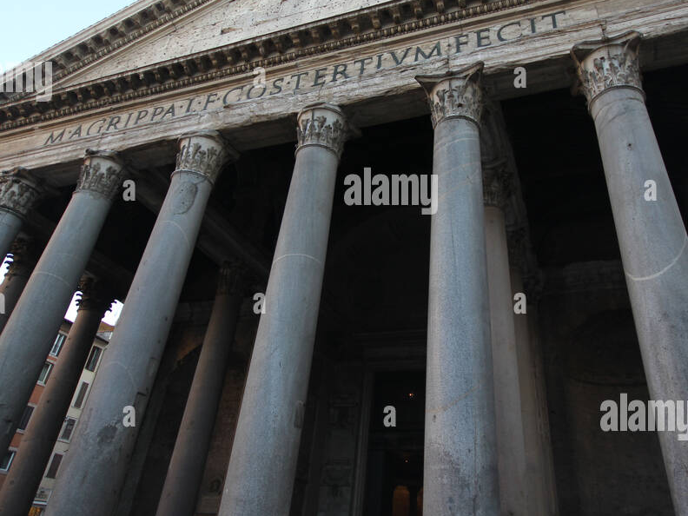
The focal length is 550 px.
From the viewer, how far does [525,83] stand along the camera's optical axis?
8.01m

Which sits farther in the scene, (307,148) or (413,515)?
(413,515)

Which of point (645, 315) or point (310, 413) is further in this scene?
point (310, 413)

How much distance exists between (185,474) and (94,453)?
4644 mm

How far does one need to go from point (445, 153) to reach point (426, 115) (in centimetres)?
390

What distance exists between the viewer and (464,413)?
5742mm

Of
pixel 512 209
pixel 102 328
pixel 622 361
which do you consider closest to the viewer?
pixel 512 209

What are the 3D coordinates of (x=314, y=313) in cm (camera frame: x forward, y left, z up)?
(751, 38, -73)

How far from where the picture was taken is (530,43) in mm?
7970

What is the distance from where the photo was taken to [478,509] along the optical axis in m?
5.31

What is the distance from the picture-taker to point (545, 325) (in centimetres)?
1296

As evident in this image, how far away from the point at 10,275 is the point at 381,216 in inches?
364

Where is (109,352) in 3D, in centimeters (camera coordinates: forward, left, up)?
(810, 323, -129)

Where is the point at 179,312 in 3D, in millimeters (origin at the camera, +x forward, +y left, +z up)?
(17742, 5019, -1645)

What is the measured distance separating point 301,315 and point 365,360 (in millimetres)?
7842

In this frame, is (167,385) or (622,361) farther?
(167,385)

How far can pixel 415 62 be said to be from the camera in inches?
347

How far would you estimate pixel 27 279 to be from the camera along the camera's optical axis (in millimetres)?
14619

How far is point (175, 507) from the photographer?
11.4 metres

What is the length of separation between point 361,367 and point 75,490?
849 cm

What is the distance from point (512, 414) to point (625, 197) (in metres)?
3.52

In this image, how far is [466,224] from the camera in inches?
271

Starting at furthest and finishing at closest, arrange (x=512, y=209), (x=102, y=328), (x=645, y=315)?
1. (x=102, y=328)
2. (x=512, y=209)
3. (x=645, y=315)
